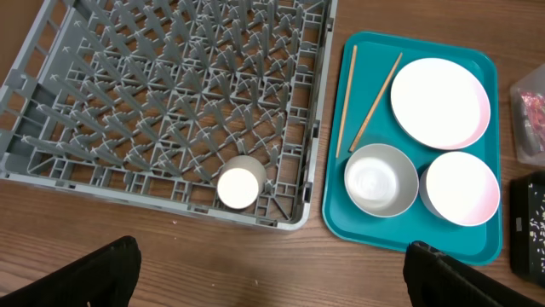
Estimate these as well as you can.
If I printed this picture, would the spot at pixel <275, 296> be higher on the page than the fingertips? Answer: No.
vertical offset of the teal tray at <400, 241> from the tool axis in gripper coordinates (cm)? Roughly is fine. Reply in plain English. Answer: Move 26 centimetres down.
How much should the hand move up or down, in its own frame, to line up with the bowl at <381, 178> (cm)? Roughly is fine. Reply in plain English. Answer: Shift 18 centimetres down.
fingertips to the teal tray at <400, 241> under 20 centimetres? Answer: no
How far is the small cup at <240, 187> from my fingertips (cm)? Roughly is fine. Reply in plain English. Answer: Roughly 28 centimetres.
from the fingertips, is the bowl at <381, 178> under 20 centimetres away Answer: no
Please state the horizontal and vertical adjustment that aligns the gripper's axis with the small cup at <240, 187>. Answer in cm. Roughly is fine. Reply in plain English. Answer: Go 4 centimetres left and 13 centimetres down.
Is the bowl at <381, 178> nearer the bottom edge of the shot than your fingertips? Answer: No.
